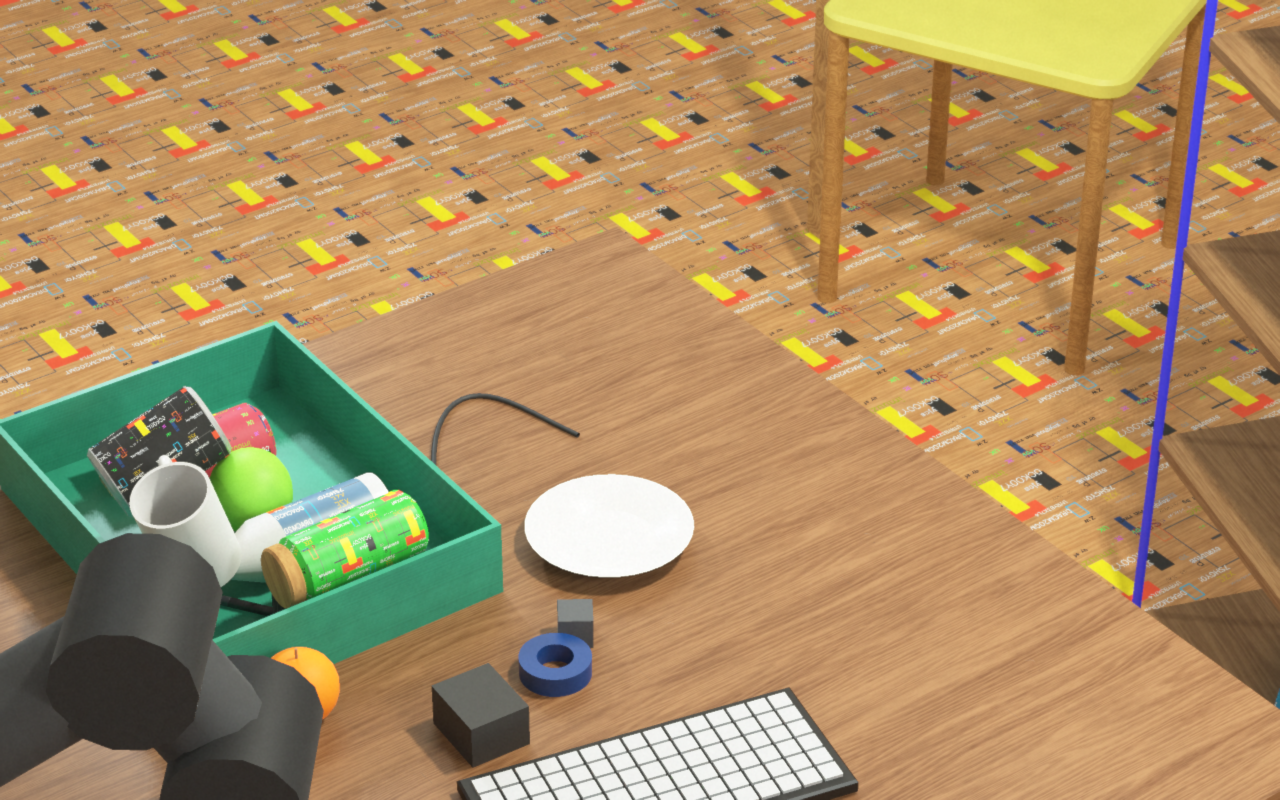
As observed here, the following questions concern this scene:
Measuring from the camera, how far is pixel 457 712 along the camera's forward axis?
241.2 cm

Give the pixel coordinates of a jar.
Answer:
(344, 548)

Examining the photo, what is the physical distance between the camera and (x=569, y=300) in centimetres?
300.6

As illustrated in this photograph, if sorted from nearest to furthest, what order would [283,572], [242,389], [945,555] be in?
[283,572] → [945,555] → [242,389]

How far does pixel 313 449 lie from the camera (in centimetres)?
278.4

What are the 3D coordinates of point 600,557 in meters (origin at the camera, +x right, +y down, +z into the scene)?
(-0.036, 0.142, 2.645)

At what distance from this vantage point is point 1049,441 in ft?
12.84

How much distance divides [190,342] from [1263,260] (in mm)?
1573

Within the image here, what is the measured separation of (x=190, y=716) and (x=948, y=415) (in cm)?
203.1

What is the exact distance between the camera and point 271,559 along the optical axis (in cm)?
250.1

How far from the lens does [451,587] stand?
8.427 feet

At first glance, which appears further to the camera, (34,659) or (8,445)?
(8,445)

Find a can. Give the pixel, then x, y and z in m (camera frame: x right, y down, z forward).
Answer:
(156, 438), at (-0.429, 0.034, 2.598)

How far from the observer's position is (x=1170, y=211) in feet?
14.06

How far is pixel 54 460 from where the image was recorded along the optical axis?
2.75m

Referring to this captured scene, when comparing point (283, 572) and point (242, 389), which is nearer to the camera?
point (283, 572)

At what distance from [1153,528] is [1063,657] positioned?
1256mm

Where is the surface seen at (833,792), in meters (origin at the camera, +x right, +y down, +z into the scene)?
(0.157, 0.319, 2.382)

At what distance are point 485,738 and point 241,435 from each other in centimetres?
45.1
